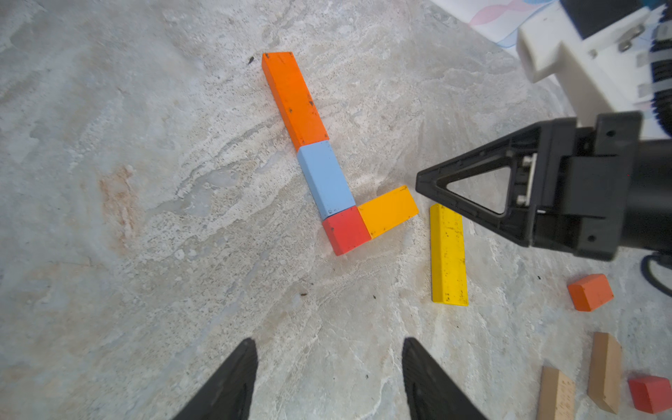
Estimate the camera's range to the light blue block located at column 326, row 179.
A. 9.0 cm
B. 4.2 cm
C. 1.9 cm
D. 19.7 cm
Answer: D
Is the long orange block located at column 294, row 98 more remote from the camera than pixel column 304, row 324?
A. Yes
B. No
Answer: A
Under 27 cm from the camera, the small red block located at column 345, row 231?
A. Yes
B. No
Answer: A
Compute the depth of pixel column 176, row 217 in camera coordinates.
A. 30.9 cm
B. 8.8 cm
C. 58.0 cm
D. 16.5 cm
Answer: D
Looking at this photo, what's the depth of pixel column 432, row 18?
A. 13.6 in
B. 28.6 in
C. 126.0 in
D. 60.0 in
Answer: A
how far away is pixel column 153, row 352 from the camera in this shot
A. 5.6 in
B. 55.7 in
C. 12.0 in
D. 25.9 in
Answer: A
